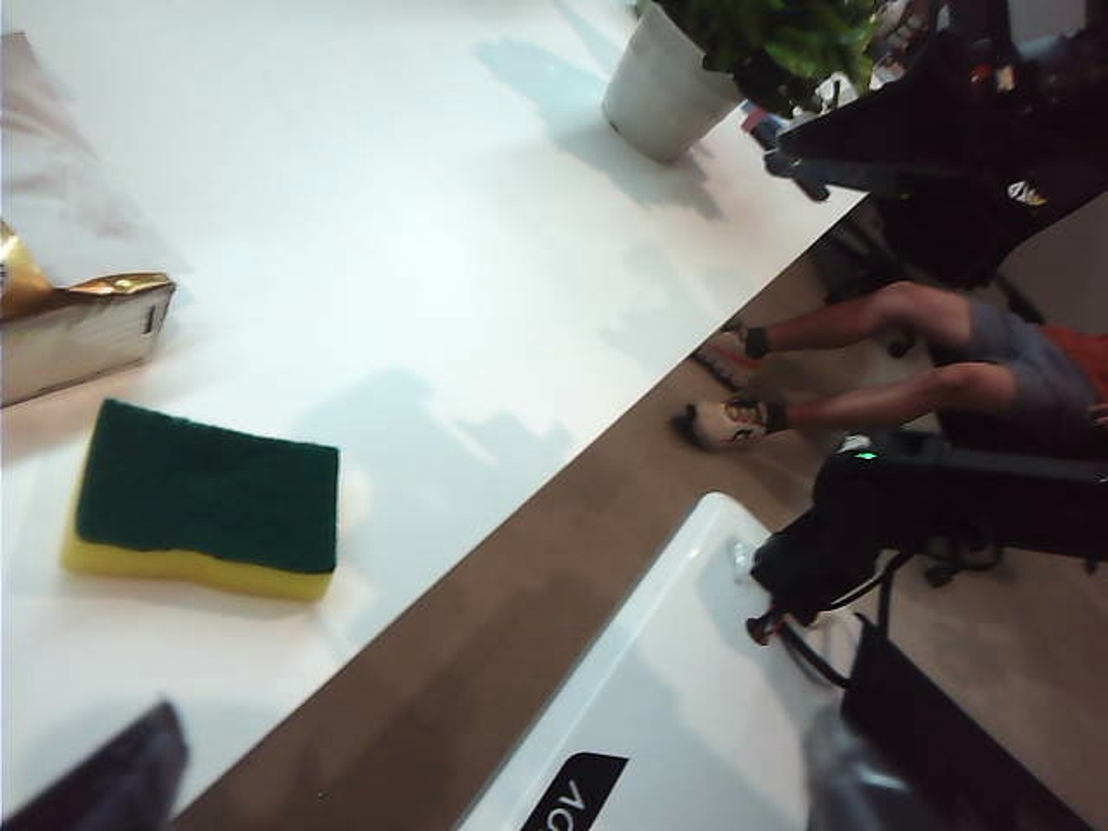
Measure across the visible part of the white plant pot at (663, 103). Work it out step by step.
Physical span ≈ 13.3 cm
Opposite edges: (616, 130), (698, 48)
Span in the image = √((698 - 616)² + (130 - 48)²) = 116 px
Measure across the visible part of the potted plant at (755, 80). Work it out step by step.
Physical span ≈ 27.9 cm
Opposite edges: (611, 80), (868, 80)
Span in the image = 868 - 611 = 257 px
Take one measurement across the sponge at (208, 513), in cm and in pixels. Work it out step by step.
Physical span ≈ 6.7 cm
Opposite edges: (194, 580), (226, 430)
Span in the image = √((226 - 194)² + (580 - 430)²) = 153 px
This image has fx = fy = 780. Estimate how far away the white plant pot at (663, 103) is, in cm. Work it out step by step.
Depth = focal length · physical span / span in the image = 780 · 13.3 / 116 = 89.4 cm
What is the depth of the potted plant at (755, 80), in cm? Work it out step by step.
Depth = focal length · physical span / span in the image = 780 · 27.9 / 257 = 84.7 cm
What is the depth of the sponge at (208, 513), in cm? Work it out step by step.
Depth = focal length · physical span / span in the image = 780 · 6.7 / 153 = 34.2 cm
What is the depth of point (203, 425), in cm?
35.1
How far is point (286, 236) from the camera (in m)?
0.497
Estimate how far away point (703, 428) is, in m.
2.061
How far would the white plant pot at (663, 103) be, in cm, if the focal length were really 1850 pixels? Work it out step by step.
Depth = focal length · physical span / span in the image = 1850 · 13.3 / 116 = 212.1 cm
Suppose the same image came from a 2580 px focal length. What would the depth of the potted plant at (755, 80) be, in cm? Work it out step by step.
Depth = focal length · physical span / span in the image = 2580 · 27.9 / 257 = 280.1 cm
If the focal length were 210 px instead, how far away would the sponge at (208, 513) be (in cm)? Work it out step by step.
Depth = focal length · physical span / span in the image = 210 · 6.7 / 153 = 9.2 cm
